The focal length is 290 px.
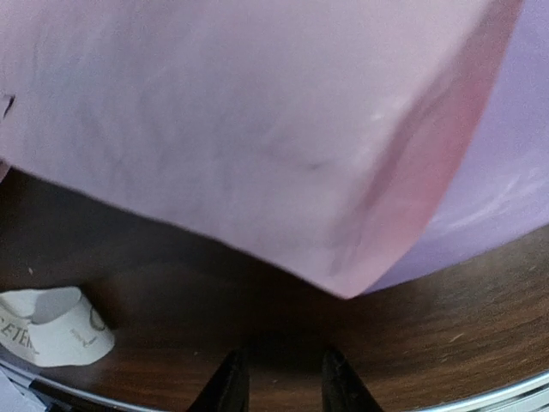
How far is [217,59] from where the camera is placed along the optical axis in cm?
6.4

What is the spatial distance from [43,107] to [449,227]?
13.7cm

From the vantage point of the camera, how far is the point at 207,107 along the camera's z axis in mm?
69

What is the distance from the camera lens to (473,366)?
0.09 metres

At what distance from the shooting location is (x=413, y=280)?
0.08 meters

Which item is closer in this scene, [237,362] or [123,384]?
[237,362]

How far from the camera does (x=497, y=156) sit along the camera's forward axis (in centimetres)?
6.2

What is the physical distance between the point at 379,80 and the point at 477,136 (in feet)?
0.10

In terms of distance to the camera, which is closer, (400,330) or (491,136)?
(491,136)

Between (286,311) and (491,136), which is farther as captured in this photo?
(286,311)

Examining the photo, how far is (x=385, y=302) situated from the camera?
83 mm

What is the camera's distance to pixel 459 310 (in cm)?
8.1

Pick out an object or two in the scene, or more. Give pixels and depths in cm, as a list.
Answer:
- ribbon (51, 330): 8.9 cm

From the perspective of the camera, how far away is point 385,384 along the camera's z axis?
0.10m

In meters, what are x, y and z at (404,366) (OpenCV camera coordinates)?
(0.047, 0.058, 0.093)

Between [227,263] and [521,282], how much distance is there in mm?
100

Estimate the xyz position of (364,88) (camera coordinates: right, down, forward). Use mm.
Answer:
(20, -30, 62)

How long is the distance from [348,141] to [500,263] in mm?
63
